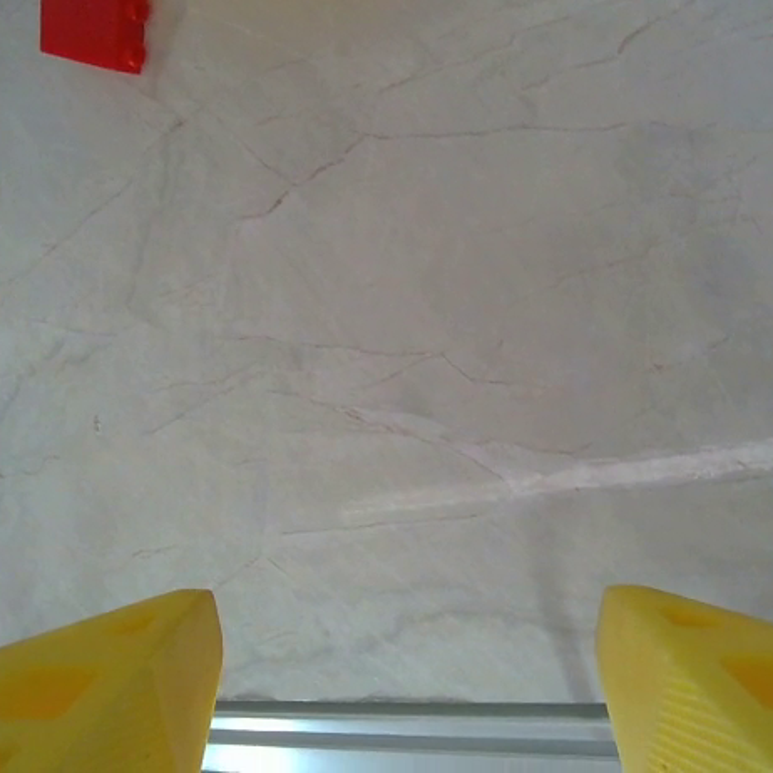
Question: Does the TCP fall short of the aluminium rail at (x=404, y=725) after 300 mm along its heading?
(A) No
(B) Yes
Answer: A

